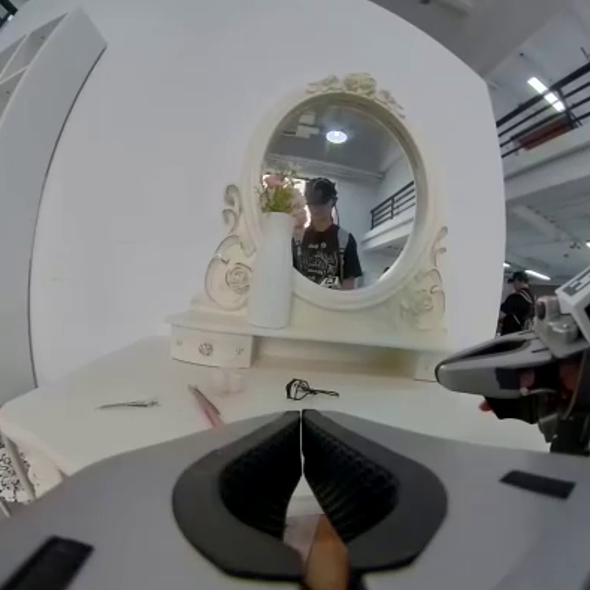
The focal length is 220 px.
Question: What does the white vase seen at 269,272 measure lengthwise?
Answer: About 23.2 centimetres.

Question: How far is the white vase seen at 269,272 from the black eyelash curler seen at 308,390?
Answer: About 23.9 centimetres.

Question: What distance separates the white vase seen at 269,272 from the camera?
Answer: About 44.7 centimetres.

